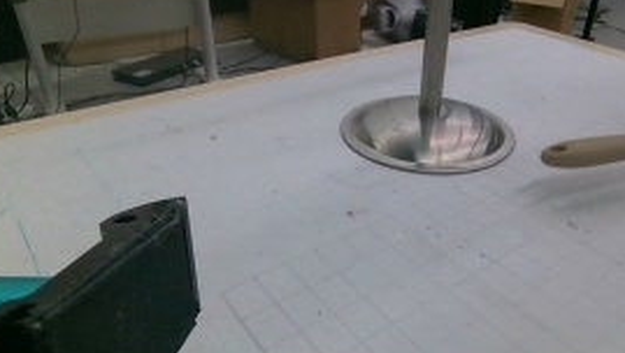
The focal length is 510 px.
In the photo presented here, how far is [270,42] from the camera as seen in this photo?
2.627m

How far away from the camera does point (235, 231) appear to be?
32.3 cm

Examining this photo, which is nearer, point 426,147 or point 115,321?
point 115,321

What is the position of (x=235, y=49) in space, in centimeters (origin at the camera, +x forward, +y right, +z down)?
(269.2, -38.2, -64.8)

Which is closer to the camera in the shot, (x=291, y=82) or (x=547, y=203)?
(x=547, y=203)

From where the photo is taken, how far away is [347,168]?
1.263 ft

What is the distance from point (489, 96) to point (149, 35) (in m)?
2.273

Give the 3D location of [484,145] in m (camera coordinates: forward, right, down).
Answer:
(0.403, 0.142, -0.026)

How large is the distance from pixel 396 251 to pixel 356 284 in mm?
37

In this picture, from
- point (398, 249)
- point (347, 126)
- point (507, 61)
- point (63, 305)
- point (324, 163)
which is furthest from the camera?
point (507, 61)

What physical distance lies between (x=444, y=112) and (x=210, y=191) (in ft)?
0.720

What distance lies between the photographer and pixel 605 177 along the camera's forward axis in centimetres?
36.3

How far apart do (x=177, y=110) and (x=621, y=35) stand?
3.293m

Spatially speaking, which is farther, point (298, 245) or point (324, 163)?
point (324, 163)

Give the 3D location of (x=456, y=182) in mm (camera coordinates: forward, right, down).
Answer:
(365, 107, 4)

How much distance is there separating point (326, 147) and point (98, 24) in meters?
1.775

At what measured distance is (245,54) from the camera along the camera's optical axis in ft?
8.595

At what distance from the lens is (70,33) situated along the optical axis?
189.9 centimetres

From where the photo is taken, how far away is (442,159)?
0.386 metres

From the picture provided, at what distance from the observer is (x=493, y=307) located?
256 mm

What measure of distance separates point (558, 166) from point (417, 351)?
0.185 m

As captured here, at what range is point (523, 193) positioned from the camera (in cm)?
34.7

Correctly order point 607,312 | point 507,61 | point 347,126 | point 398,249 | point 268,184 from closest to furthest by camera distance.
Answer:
1. point 607,312
2. point 398,249
3. point 268,184
4. point 347,126
5. point 507,61
